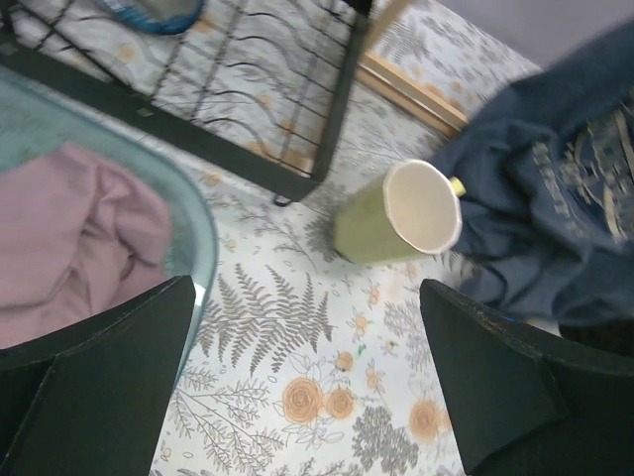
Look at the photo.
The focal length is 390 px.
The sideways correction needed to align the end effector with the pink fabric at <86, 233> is 15.8 centimetres to the left.
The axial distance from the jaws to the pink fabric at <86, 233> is 9.7 centimetres.
